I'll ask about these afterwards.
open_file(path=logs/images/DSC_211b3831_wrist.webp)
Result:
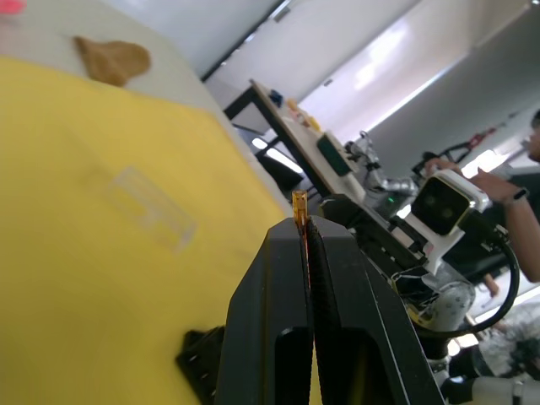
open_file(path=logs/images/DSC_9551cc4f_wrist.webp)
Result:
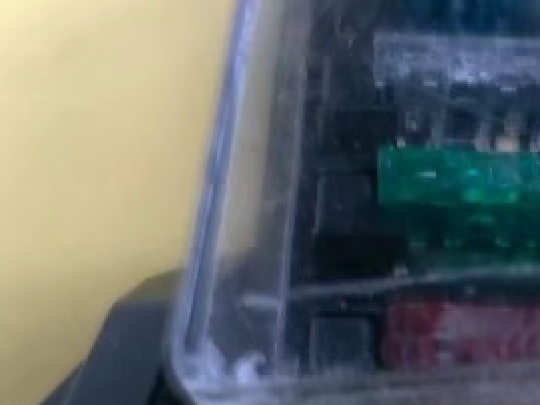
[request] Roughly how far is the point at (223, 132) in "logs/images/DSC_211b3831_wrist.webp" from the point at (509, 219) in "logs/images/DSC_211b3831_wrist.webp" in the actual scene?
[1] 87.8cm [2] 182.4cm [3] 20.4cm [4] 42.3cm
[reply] 1
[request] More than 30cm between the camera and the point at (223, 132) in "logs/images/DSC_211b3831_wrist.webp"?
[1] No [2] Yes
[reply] 2
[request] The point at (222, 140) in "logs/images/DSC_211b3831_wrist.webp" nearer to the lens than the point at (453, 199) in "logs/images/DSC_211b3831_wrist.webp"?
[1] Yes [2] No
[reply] 2
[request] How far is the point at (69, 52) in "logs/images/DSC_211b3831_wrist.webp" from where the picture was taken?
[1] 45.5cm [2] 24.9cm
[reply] 1
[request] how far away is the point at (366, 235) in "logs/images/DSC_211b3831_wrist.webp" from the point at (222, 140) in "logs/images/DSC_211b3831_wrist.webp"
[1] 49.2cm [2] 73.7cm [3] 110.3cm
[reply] 1
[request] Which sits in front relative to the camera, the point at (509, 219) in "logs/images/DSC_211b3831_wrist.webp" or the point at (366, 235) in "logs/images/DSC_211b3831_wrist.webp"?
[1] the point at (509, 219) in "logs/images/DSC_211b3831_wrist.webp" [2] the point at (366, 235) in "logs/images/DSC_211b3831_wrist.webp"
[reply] 2
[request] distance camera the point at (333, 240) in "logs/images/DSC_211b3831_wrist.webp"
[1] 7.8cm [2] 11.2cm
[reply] 1
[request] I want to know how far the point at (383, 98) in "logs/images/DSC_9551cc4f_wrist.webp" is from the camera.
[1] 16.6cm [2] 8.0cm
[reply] 2
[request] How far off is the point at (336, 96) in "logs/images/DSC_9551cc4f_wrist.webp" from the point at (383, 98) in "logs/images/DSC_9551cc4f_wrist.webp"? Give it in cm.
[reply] 0.5cm
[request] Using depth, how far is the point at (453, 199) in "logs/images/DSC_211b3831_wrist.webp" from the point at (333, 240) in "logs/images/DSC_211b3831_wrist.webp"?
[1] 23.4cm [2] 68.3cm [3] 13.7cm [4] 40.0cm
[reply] 1
